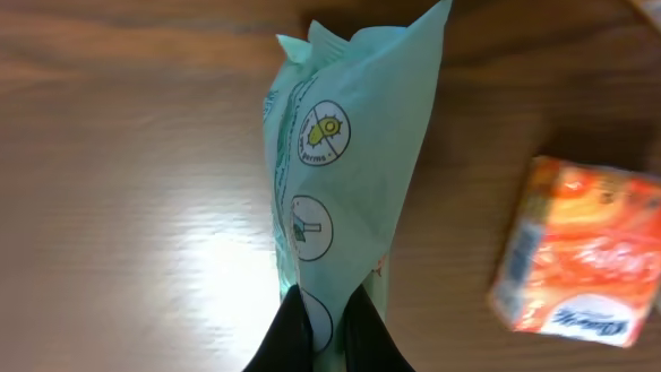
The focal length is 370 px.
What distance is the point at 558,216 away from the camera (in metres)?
0.147

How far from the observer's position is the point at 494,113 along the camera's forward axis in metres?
0.159

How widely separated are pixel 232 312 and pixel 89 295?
2.74 inches

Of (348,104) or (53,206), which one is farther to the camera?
(53,206)

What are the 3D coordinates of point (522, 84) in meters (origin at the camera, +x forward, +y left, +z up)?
(0.155, -0.081, 0.043)

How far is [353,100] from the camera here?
0.269ft

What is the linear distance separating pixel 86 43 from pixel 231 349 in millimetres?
156

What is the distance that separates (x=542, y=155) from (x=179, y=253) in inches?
6.72

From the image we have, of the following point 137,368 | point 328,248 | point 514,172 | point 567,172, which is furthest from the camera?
point 137,368

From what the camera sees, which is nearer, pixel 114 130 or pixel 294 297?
pixel 294 297

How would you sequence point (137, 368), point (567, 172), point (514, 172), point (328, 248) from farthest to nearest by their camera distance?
point (137, 368), point (514, 172), point (567, 172), point (328, 248)

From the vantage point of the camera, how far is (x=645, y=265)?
149 millimetres

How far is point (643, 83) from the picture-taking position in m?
0.158

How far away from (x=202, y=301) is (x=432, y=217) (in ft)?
0.387

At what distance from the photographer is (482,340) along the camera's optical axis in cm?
19.1

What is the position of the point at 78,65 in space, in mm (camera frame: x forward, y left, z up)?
(145, 103, 49)

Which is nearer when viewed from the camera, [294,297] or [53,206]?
[294,297]

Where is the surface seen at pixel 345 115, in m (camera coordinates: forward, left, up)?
(0.081, -0.003, 0.016)

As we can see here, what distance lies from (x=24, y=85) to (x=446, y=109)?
17.6 cm

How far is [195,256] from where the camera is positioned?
171 mm

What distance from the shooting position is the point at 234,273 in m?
0.175

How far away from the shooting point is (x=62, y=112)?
150 millimetres

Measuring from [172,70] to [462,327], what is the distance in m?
0.182
